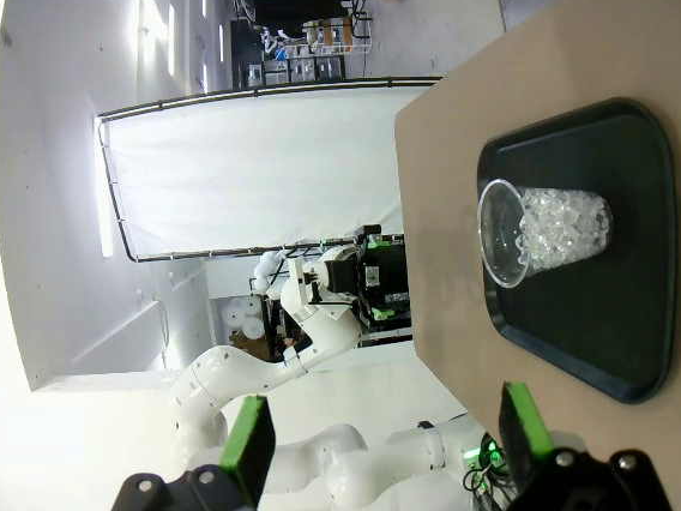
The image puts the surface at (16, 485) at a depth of 1.2 m.
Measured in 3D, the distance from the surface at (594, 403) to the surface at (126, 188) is 2.3 m.
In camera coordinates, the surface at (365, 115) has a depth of 2.1 m.
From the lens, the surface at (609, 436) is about 0.4 m away.
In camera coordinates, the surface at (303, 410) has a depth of 1.3 m.
